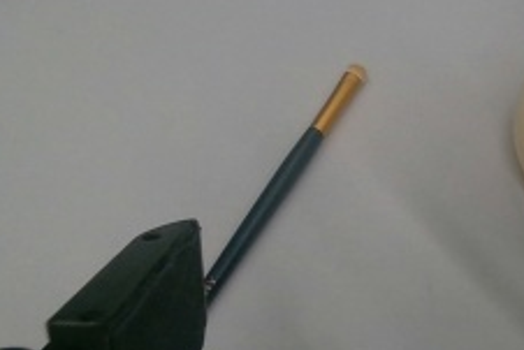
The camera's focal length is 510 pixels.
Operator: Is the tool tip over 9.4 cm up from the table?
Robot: no
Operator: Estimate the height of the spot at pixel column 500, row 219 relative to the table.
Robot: 0.0 cm
